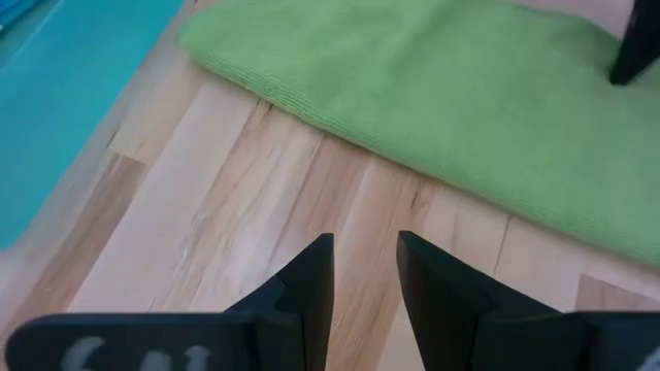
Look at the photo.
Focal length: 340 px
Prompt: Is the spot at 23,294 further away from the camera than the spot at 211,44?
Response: no

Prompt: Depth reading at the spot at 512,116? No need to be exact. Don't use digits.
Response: nine inches

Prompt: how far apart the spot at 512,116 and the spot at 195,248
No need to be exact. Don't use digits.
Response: nine inches

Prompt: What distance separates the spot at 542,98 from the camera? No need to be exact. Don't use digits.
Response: nine inches

